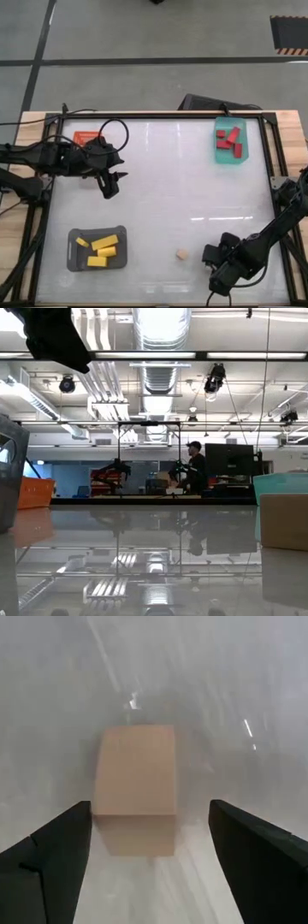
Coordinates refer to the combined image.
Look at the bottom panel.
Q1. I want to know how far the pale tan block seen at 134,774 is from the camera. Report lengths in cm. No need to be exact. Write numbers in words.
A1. Eleven centimetres

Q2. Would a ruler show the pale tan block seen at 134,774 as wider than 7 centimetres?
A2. No

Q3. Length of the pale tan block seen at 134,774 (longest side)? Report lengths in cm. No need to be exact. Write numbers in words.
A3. Six centimetres

